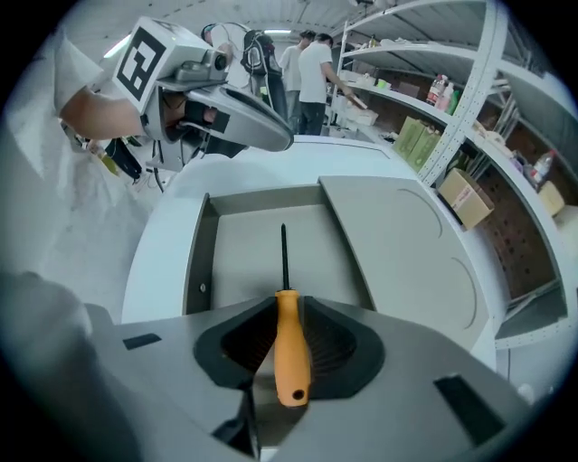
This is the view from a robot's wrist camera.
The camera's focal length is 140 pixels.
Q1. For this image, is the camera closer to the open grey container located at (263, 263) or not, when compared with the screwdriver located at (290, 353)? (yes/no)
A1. no

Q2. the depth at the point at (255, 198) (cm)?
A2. 16.0 cm

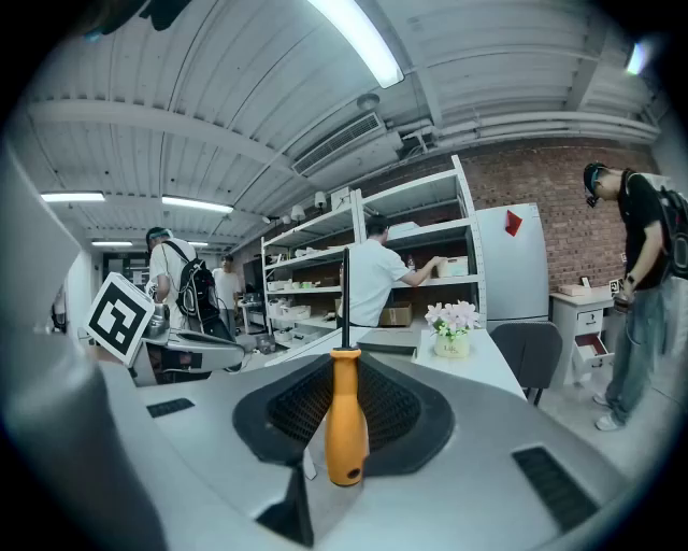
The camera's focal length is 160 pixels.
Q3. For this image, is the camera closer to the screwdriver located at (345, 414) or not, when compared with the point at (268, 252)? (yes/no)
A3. yes

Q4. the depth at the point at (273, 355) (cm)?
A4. 231.5 cm

